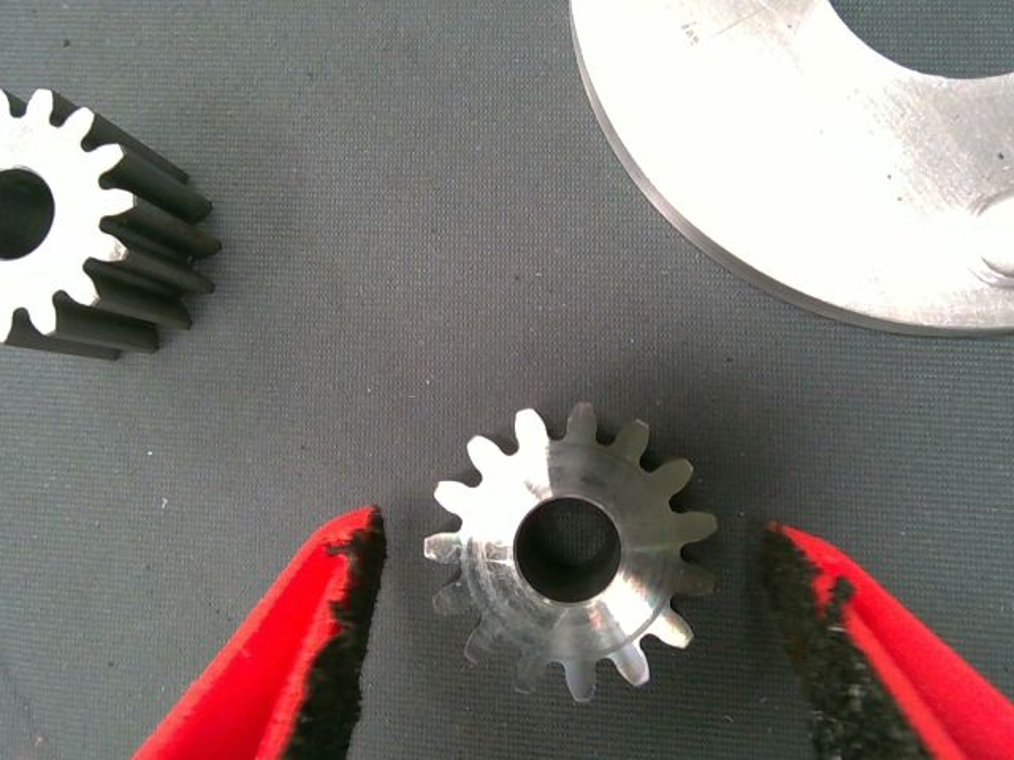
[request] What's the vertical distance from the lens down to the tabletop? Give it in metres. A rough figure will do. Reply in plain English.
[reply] The camera is at 0.11 m.
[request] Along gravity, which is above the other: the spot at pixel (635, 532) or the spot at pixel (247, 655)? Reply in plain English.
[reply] It's the spot at pixel (247, 655).
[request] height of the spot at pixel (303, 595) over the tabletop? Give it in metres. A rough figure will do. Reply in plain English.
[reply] It's 0.04 m up.
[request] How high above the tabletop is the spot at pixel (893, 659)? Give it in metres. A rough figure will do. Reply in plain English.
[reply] It's 0.04 m up.
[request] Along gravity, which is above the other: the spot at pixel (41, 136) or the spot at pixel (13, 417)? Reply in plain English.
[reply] It's the spot at pixel (41, 136).
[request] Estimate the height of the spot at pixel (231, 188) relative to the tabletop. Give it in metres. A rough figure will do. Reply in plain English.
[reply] It's 0.00 m up.
